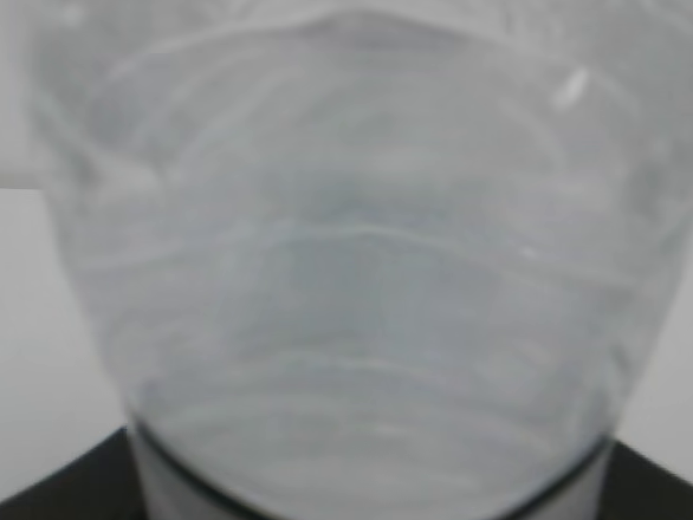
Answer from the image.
How far off is pixel column 23, row 143 from whoever took this picture, in cm? Return JSON. Answer: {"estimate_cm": 39.7}
How much depth separates pixel column 645, row 440 from pixel column 28, row 249, in cm? Return JSON. Answer: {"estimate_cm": 12.1}
How far away does pixel column 43, row 368 sit from the point where this was shot, in cm? Return JSON. Answer: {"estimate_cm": 27.7}
